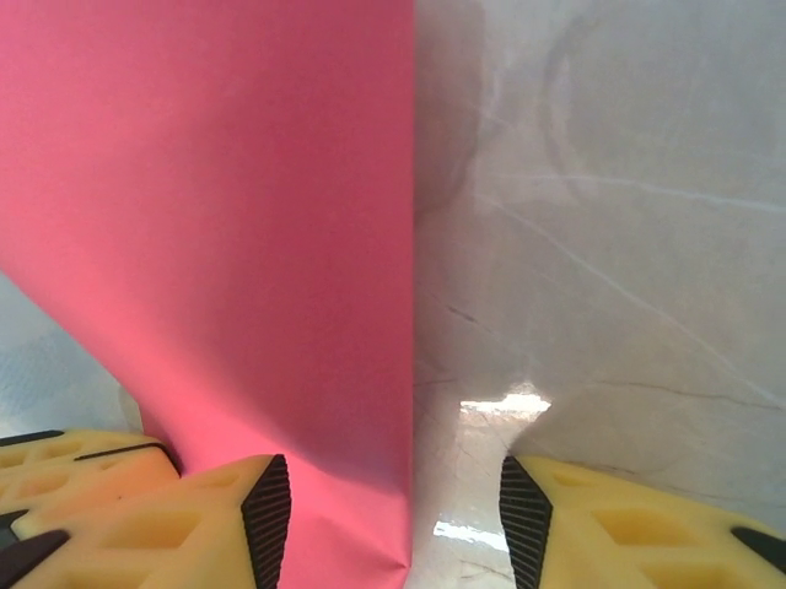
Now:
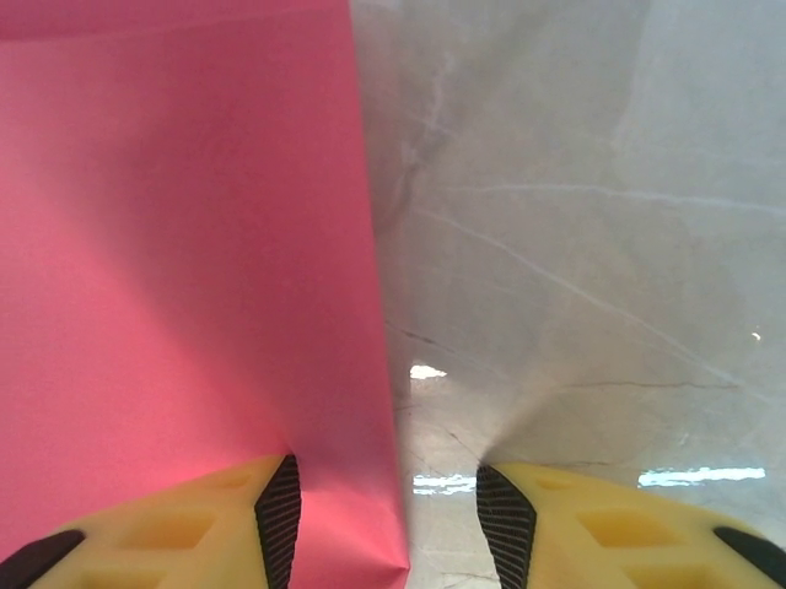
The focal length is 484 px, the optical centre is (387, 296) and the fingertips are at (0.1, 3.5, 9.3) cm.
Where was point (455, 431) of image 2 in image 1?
[486, 412]
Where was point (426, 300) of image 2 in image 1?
[471, 278]
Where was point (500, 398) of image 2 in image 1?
[532, 385]
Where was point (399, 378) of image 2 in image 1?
[439, 352]
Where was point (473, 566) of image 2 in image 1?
[490, 558]
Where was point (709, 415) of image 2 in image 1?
[747, 436]
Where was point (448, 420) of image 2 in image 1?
[482, 400]
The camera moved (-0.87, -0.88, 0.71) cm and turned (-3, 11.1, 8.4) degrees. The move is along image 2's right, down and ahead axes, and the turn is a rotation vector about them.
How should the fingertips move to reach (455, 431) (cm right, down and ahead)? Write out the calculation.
Same point in image 1: (486, 412)
Lens distortion: small
With the camera's turn undone = (486, 412) rotated by (3, -11.1, -8.4) degrees = (404, 375)
Disparity in y = 375 - 431 = -56 px
Pixels from centre = 375 - 296 = 79 px
Depth = (focal length * move down - pixels from centre * move ahead) / disparity = (484 * (-0.88) - 79 * 0.71) / (-56) = (-425.92 - 56.09) / (-56) = -482.01 / (-56) = 8.6 cm
Right of the camera = (x - centre x) * depth / focal length = (455 - 387) * 8.6 / 484 = 1.2 cm
Down from the camera = (y - centre y) * depth / focal length = (431 - 296) * 8.6 / 484 = 2.4 cm
From the fingertips = (right, down, depth) - fingertips = (1.2, 2.4, 8.6) - (0.1, 3.5, 9.3) = (1.1, -1.1, -0.7) cm
Between the fingers? maybe
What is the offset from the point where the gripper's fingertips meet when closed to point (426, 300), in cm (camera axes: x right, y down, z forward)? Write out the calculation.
Same point in image 1: (471, 278)
Lens distortion: small
With the camera's turn undone = (471, 278) rotated by (3, -11.1, -8.4) degrees = (372, 248)
Disparity in x = 372 - 426 = -54 px
Pixels from centre = 372 - 387 = -15 px
Depth = (focal length * move right - pixels from centre * move ahead) / disparity = (484 * (-0.87) - (-15) * 0.71) / (-54) = (-421.08 - (-10.65)) / (-54) = -410.43 / (-54) = 7.6 cm
Right of the camera = (x - centre x) * depth / focal length = (426 - 387) * 7.6 / 484 = 0.6 cm
Down from the camera = (y - centre y) * depth / focal length = (300 - 296) * 7.6 / 484 = 0.1 cm
From the fingertips = (right, down, depth) - fingertips = (0.6, 0.1, 7.6) - (0.1, 3.5, 9.3) = (0.5, -3.4, -1.7) cm
Between the fingers? no
